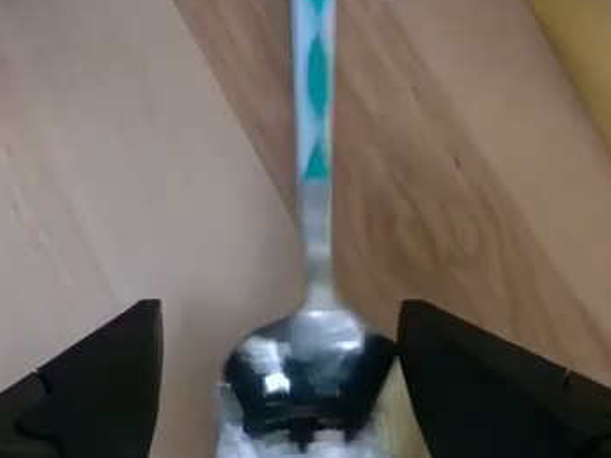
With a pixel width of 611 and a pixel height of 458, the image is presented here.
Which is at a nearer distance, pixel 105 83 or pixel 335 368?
pixel 335 368

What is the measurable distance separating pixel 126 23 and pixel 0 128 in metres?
0.040

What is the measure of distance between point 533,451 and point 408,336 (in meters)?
0.035

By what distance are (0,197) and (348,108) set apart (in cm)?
8.4

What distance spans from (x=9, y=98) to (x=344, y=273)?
90 mm

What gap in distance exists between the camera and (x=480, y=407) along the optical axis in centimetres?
8.2

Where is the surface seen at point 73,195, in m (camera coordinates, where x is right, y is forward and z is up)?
(-0.054, 0.127, 0.008)

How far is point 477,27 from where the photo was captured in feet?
0.473

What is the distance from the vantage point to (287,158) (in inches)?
5.27

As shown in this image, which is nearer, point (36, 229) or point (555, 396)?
point (555, 396)

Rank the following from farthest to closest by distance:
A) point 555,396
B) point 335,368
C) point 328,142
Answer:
1. point 328,142
2. point 335,368
3. point 555,396

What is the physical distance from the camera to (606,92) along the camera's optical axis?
134 mm

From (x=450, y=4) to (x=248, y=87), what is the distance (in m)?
0.054

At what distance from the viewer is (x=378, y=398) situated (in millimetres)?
111

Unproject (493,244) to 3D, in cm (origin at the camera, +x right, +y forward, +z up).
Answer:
(4.1, 13.5, -0.4)

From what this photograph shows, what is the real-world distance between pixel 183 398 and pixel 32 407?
63 mm

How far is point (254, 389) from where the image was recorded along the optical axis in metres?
0.108

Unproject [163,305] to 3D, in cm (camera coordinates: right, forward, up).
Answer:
(-3.2, 12.5, -1.7)

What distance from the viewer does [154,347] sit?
0.094 metres

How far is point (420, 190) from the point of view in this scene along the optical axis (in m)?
0.135

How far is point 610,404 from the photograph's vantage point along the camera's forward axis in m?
0.071

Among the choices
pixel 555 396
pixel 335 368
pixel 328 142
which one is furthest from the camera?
pixel 328 142

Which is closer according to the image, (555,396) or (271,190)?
(555,396)
